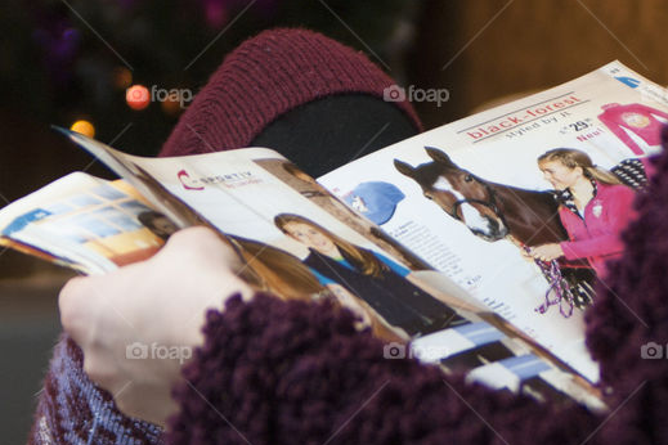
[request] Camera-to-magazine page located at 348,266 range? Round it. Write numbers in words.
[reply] Seventy-five centimetres.
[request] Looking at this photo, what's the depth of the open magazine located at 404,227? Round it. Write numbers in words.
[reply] Eighty-three centimetres.
